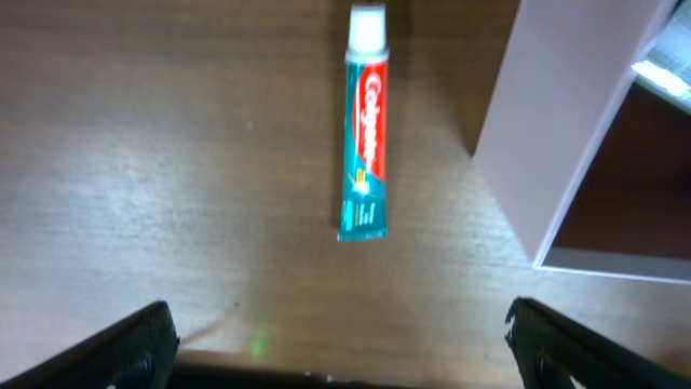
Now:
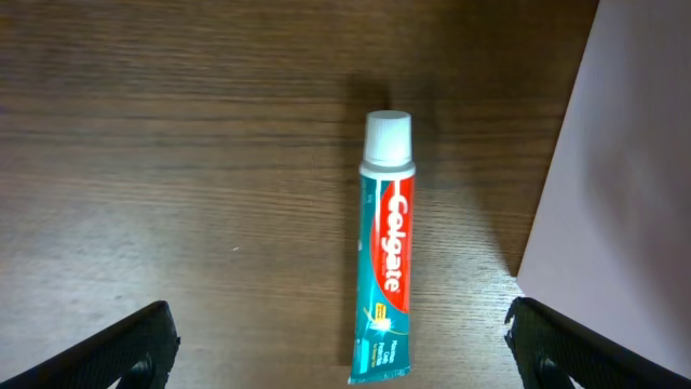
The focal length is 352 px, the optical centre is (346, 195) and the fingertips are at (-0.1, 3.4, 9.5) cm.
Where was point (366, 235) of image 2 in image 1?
[349, 112]
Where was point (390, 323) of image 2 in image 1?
[368, 187]
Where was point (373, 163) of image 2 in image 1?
[354, 49]
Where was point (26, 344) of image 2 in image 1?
[91, 199]
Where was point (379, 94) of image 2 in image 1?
out of view
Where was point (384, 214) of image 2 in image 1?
[363, 93]
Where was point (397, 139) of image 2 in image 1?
[374, 28]
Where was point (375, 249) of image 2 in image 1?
[356, 122]
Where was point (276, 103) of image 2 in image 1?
[277, 1]
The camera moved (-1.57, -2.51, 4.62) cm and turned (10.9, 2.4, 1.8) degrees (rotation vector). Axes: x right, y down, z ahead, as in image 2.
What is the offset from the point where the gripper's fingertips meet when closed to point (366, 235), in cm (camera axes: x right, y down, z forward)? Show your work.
In image 1: (349, 112)
Lens distortion: small
With the camera's turn undone = (349, 112) rotated by (-10.9, -2.4, -1.8) degrees = (333, 181)
Shift in y = 181 - 235 = -54 px
Pixels from centre = 181 - 195 = -14 px
Depth = (focal length * move down - pixels from centre * move ahead) / shift = (352 * (-2.51) - (-14) * 4.62) / (-54) = (-883.52 - (-64.68)) / (-54) = -818.84 / (-54) = 15.2 cm
Right of the camera = (x - centre x) * depth / focal length = (366 - 346) * 15.2 / 352 = 0.9 cm
Down from the camera = (y - centre y) * depth / focal length = (235 - 195) * 15.2 / 352 = 1.7 cm
From the fingertips = (right, down, depth) - fingertips = (0.9, 1.7, 15.2) - (-0.1, 3.4, 9.5) = (1.0, -1.7, 5.7) cm
Between the fingers? no
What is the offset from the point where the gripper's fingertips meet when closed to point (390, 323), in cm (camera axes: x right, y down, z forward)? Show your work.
In image 1: (368, 187)
Lens distortion: small
With the camera's turn undone = (368, 187) rotated by (-10.9, -2.4, -1.8) degrees = (354, 254)
Shift in y = 254 - 323 = -69 px
Pixels from centre = 254 - 195 = 59 px
Depth = (focal length * move down - pixels from centre * move ahead) / shift = (352 * (-2.51) - 59 * 4.62) / (-69) = (-883.52 - 272.58) / (-69) = -1156.1 / (-69) = 16.8 cm
Right of the camera = (x - centre x) * depth / focal length = (390 - 346) * 16.8 / 352 = 2.1 cm
Down from the camera = (y - centre y) * depth / focal length = (323 - 195) * 16.8 / 352 = 6.1 cm
From the fingertips = (right, down, depth) - fingertips = (2.1, 6.1, 16.8) - (-0.1, 3.4, 9.5) = (2.2, 2.7, 7.3) cm
Between the fingers? no
